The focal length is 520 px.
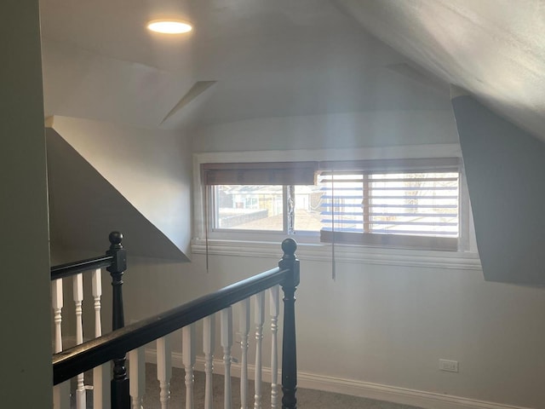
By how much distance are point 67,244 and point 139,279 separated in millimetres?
665

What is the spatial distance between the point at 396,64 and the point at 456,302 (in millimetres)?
1449

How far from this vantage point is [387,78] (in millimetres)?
2844

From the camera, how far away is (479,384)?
121 inches

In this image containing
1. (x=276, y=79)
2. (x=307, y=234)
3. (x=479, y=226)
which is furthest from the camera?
(x=307, y=234)

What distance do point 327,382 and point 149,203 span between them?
1.65 metres

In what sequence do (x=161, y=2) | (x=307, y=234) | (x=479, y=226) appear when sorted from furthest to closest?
(x=307, y=234), (x=479, y=226), (x=161, y=2)

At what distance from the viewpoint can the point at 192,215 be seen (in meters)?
3.80

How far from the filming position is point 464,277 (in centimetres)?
306

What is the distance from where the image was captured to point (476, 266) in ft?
9.90

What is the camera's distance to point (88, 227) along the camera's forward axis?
12.3 feet

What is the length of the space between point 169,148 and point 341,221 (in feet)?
4.08

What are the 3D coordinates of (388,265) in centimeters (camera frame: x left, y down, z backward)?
(-72, 38, -324)

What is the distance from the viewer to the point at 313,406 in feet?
10.6

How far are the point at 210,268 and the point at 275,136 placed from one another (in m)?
1.06

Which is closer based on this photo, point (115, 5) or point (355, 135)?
point (115, 5)

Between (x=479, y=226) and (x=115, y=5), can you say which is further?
(x=479, y=226)

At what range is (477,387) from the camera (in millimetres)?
3082

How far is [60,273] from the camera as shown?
2160 mm

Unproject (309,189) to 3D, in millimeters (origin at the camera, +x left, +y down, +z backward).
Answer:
(-251, -101, -3529)

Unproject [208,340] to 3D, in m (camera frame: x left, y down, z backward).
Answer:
(0.21, 0.44, -1.70)

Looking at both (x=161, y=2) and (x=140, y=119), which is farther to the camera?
(x=140, y=119)

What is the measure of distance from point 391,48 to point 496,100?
67 centimetres
